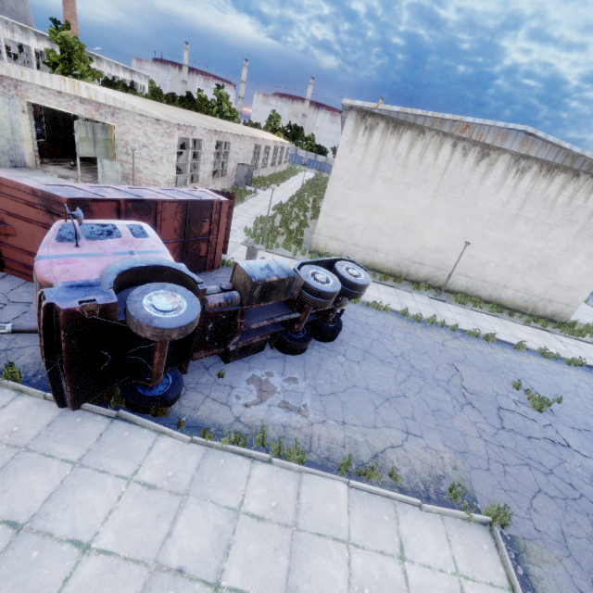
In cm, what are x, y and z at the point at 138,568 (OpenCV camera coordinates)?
(-229, 394, 430)

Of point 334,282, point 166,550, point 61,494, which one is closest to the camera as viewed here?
point 166,550

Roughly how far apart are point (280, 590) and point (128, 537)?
2.45m

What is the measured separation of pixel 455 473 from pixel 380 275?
40.8 feet

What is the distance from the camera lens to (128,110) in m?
17.3

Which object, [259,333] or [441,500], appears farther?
[259,333]

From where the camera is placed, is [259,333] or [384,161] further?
[384,161]

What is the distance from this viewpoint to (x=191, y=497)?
5238 millimetres

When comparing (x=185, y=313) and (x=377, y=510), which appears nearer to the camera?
(x=185, y=313)

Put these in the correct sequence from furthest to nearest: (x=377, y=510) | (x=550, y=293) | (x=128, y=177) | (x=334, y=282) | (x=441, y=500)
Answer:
1. (x=128, y=177)
2. (x=550, y=293)
3. (x=334, y=282)
4. (x=441, y=500)
5. (x=377, y=510)

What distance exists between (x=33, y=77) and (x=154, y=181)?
815cm

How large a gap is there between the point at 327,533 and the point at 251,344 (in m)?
4.66

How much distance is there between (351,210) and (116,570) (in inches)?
651

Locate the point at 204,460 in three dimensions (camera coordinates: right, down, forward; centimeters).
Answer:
(-182, 325, 586)

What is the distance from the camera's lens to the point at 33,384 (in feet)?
20.9

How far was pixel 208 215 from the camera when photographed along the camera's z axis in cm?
1156

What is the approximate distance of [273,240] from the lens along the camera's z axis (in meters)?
18.3

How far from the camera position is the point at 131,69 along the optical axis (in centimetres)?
5791

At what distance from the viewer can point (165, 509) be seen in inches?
197

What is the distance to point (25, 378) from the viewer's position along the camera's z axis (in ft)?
21.2

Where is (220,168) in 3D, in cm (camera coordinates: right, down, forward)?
(-682, -1144, 2644)

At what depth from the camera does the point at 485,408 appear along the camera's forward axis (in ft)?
30.8

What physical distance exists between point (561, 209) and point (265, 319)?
17353 mm
